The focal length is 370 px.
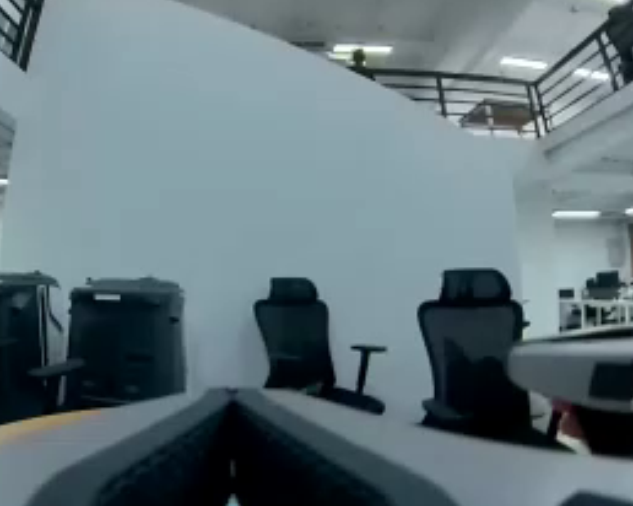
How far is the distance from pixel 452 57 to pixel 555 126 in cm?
214.5

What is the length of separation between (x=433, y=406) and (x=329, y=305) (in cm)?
119.6

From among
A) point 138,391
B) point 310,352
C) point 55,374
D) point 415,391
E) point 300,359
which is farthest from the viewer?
point 415,391

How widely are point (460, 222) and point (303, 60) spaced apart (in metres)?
1.686

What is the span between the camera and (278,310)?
7.476 feet

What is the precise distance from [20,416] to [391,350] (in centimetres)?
223.9

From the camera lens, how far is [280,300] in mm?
2312

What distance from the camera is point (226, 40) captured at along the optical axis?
8.252 feet

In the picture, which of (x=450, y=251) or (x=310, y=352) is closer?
(x=310, y=352)

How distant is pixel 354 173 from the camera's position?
2613 mm

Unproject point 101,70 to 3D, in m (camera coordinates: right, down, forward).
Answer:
(-1.637, -1.428, 2.342)

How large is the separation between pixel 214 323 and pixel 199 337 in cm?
13.9

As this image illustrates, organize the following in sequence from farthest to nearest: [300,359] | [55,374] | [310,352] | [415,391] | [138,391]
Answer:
[415,391] > [310,352] > [300,359] > [138,391] > [55,374]

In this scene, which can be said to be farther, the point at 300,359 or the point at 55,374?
the point at 300,359

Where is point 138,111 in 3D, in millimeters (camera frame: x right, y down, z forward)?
(-1281, -1035, 2368)

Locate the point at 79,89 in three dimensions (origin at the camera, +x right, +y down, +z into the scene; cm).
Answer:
(-180.6, -126.4, 231.0)

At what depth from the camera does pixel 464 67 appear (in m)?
5.689

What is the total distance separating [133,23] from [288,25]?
144.08 inches

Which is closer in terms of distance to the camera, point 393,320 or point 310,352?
point 310,352

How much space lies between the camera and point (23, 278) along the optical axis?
64.69 inches

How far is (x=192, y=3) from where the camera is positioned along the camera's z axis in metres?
4.827

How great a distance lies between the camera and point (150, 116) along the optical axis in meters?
2.382

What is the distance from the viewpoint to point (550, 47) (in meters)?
5.404
